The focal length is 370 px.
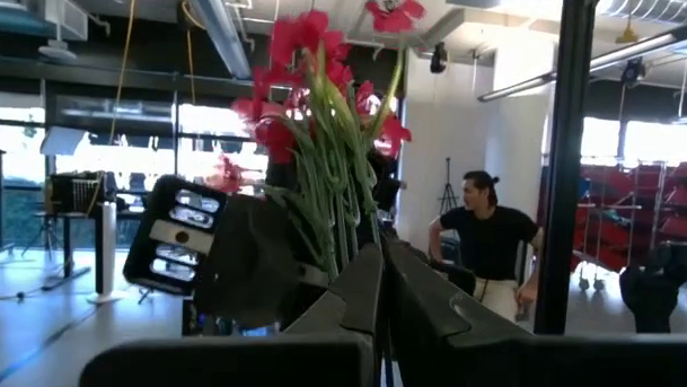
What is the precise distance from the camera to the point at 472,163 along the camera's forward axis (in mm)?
4355

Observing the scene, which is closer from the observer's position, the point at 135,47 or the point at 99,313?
the point at 99,313

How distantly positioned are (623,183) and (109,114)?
233.26 inches

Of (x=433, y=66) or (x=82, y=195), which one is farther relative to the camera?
(x=433, y=66)

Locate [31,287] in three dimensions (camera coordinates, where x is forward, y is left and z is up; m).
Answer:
(3.287, 2.808, -0.842)

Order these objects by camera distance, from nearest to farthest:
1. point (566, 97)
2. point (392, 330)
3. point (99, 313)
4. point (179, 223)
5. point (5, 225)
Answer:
point (392, 330) → point (179, 223) → point (566, 97) → point (99, 313) → point (5, 225)

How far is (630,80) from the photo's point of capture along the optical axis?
13.328 ft

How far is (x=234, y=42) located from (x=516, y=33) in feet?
9.233

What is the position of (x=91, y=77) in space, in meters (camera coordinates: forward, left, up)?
(3.817, 2.606, 1.203)

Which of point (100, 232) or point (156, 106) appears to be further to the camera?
point (156, 106)

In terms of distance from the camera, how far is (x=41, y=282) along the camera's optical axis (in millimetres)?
3410

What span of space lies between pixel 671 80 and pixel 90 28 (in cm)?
637.0

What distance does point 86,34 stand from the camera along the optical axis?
3.660 metres

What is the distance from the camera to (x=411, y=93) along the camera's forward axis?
14.216 ft

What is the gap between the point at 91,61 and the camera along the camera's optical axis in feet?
12.483

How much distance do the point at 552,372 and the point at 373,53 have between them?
4.527m

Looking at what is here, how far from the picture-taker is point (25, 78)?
3728 millimetres

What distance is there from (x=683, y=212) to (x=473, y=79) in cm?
280.1

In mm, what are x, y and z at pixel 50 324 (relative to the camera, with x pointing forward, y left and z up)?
(2723, 2190, -978)

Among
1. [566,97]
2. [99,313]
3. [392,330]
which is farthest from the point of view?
[99,313]

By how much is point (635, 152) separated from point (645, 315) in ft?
15.393

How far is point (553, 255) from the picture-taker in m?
0.539

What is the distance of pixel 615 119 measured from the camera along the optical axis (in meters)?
4.324
